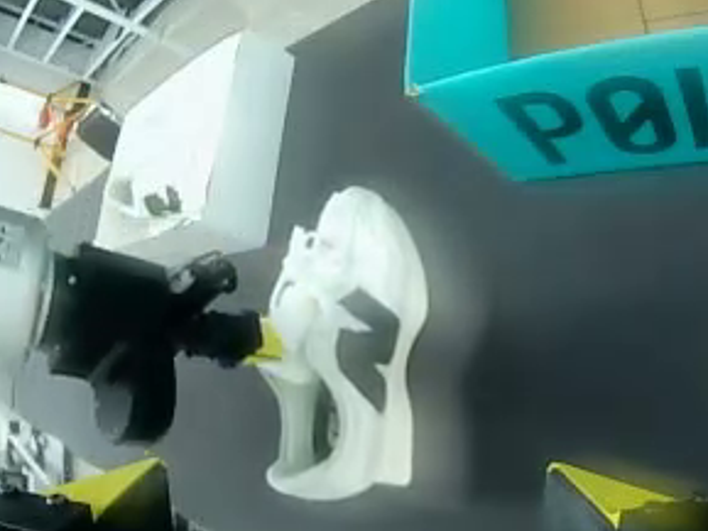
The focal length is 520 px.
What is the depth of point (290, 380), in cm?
42.4
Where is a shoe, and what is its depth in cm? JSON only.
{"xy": [349, 302], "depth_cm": 43.3}
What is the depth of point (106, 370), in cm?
28.8
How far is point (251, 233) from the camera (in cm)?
62.9
